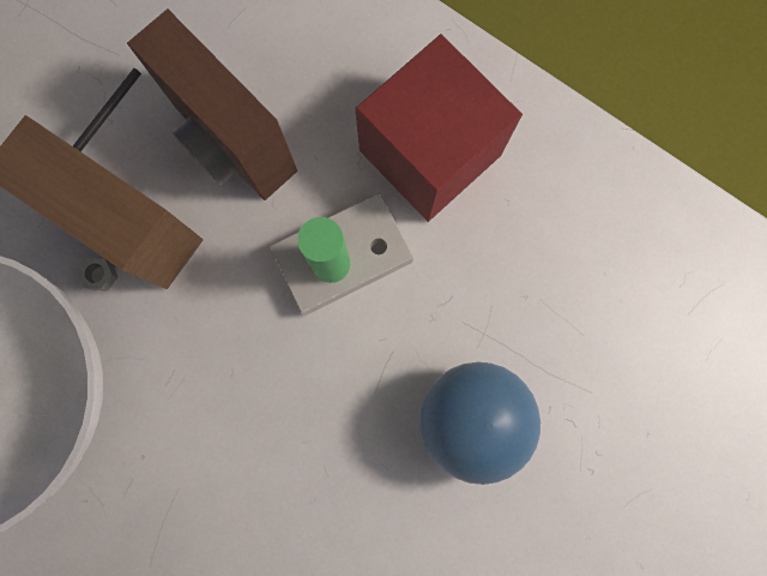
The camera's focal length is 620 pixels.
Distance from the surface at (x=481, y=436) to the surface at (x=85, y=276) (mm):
219 millimeters
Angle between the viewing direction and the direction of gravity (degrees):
9 deg
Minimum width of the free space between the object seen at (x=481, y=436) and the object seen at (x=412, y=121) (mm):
79 millimeters
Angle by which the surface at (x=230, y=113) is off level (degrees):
0 deg
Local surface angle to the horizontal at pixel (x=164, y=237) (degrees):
90 deg
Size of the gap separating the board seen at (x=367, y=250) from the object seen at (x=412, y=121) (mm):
11 millimeters
